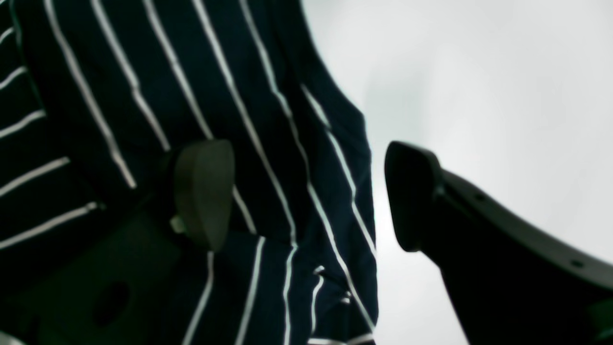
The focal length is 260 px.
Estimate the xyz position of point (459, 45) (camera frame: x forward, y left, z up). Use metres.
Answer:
(0.189, -0.110, 0.092)

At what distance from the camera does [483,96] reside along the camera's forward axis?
19.7 cm

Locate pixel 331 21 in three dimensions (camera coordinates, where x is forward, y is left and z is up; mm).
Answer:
(169, -15, 97)

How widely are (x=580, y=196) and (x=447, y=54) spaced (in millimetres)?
180

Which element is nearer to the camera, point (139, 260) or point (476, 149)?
point (139, 260)

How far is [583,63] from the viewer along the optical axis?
0.214 metres

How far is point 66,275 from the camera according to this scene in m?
0.048

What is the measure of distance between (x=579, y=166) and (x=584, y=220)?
0.166 feet

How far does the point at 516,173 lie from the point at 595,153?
0.290ft

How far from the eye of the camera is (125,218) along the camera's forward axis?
0.062 metres

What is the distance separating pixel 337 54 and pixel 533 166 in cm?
18.5

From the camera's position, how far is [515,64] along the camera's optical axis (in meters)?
0.201

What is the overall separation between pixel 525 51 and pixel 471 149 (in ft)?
0.287

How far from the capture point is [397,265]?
0.195 metres

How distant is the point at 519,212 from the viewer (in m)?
0.215

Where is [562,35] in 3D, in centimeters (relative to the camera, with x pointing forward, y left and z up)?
(20.7, -20.6, 11.0)

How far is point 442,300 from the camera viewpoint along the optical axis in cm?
20.6

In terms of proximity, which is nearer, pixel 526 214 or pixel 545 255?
pixel 545 255

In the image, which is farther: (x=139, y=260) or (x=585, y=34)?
(x=585, y=34)

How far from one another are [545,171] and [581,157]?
0.135 feet

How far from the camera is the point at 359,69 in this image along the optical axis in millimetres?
176
